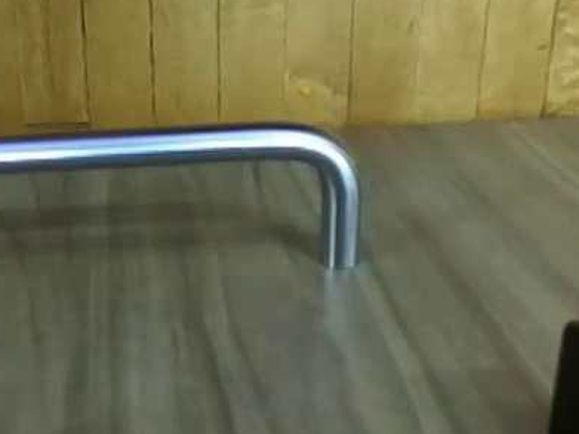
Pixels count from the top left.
**In this picture, how far from the camera is the surface at (145, 80), in m? A rough figure will do.**
Approx. 1.01 meters.

**distance from camera to the surface at (483, 21), in m? A rough figure will do.**
Approx. 1.04 meters.

**Need depth of the surface at (498, 36) from the camera. (Unit: m) A rough figure will do.**
Approx. 1.04 meters.

**Say the depth of the surface at (77, 51). (Unit: m) A rough figure will do.**
Approx. 0.99 meters.

**Between the surface at (77, 51) and the surface at (499, 8), how far is it, in m? A rough figure will do.**
Approx. 0.38 meters.

**Not the pixel distance, the real one: how far is the surface at (498, 36) from the surface at (145, 80), in m? A rough figure will do.**
Approx. 0.32 meters.

**Need depth of the surface at (499, 8) from the camera. (Unit: m) A rough figure will do.**
Approx. 1.03 meters.

